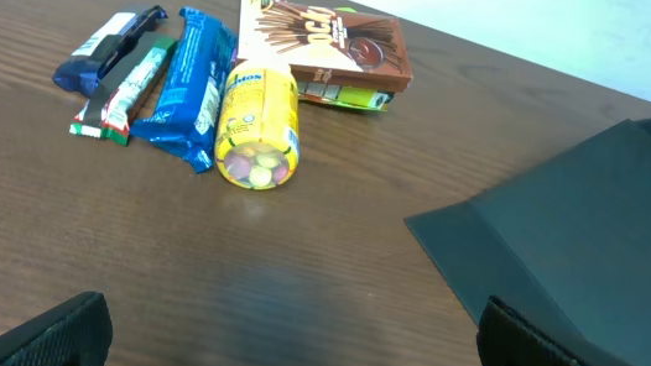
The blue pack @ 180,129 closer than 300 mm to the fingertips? Yep
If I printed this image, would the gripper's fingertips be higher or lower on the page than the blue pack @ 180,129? Lower
